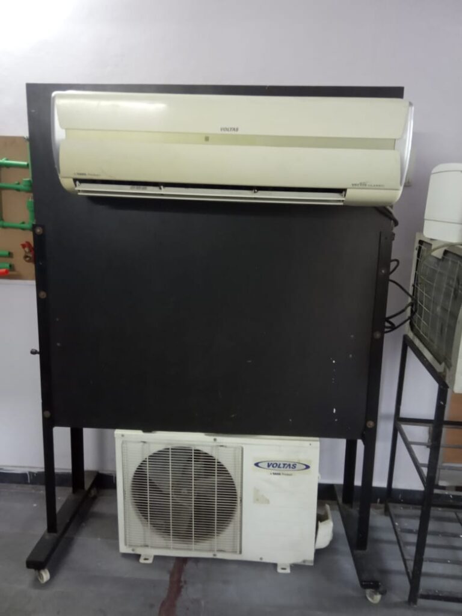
So how long's the black frame bar seen at (370, 435)? Answer in centimetres. Reply in plain English.
The maximum extent of the black frame bar seen at (370, 435) is roughly 126 centimetres.
So how long's the white plastic casing seen at (234, 148)? Answer in centimetres. Reply in plain English.
The maximum extent of the white plastic casing seen at (234, 148) is roughly 105 centimetres.
So how long's the metal leg of stand seen at (428, 492)? Answer in centimetres. Reply in plain English.
The maximum extent of the metal leg of stand seen at (428, 492) is roughly 73 centimetres.
Does a 50 centimetres opening suffice to grasp the black display board across its width?
no
In this image, which is closer: the white plastic casing seen at (234, 148) or the black metal frame stand seen at (48, 425)? Reply in plain English.
Between the white plastic casing seen at (234, 148) and the black metal frame stand seen at (48, 425), the lens is nearest to the white plastic casing.
Work out how far the metal leg of stand seen at (428, 492) is from the camera's viewpoint. Answer in centimetres. Reply in plain English.
The estimated depth of the metal leg of stand seen at (428, 492) from the camera is 210 centimetres.
